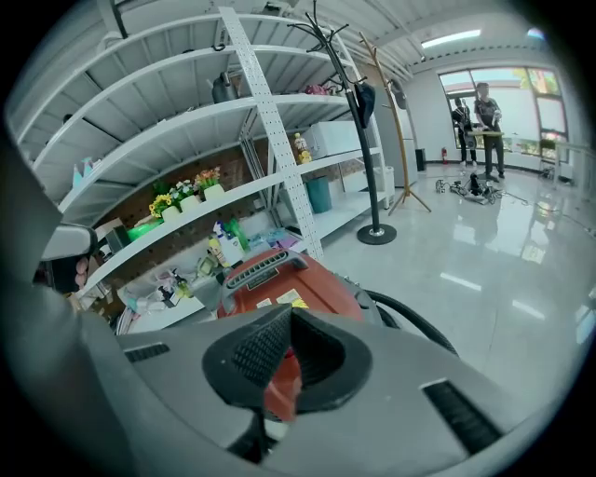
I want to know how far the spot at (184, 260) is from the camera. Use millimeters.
1059 millimeters
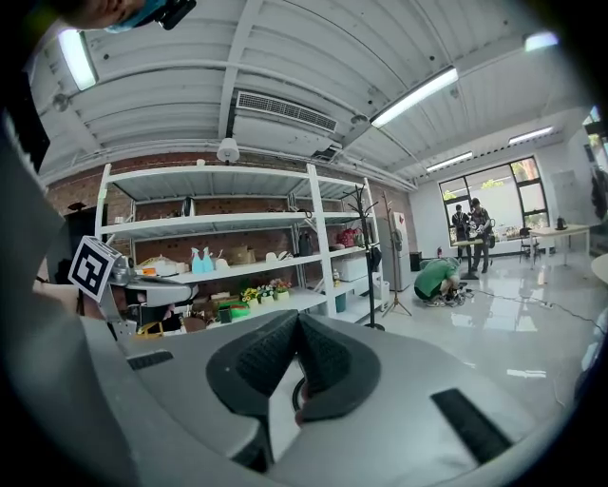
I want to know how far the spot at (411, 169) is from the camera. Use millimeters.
3267 millimeters
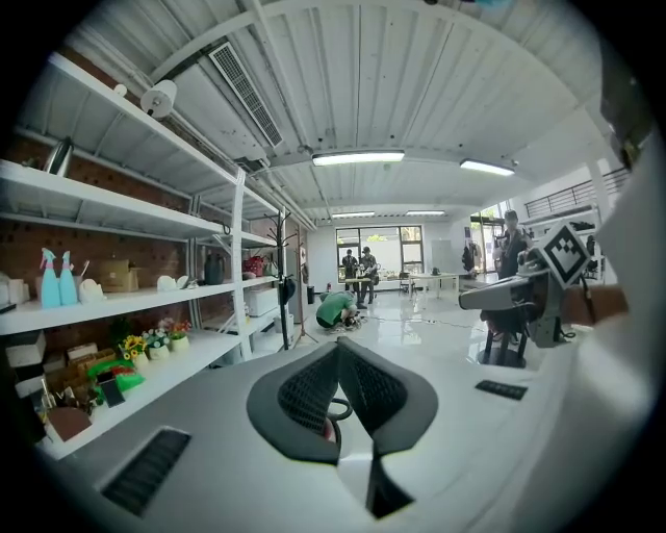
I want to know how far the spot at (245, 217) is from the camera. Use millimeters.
1936 millimeters
